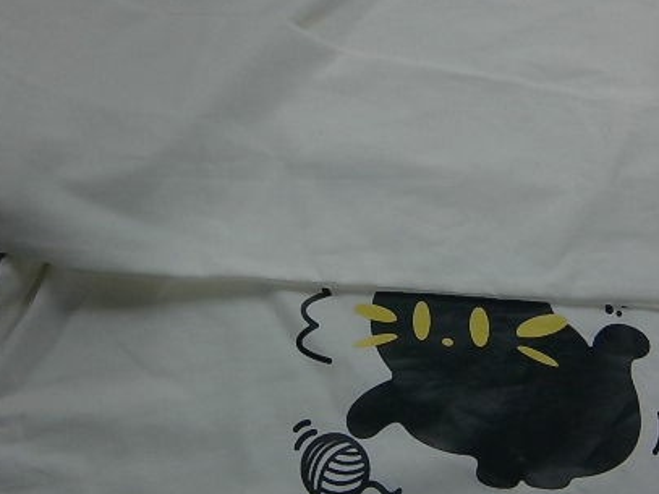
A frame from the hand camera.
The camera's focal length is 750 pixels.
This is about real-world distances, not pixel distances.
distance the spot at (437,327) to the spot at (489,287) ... 36 mm
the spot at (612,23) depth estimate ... 460 mm
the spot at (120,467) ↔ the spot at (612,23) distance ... 377 mm
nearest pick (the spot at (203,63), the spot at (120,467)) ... The spot at (120,467)
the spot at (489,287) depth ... 386 mm
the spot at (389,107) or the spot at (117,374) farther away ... The spot at (389,107)
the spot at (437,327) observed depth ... 375 mm
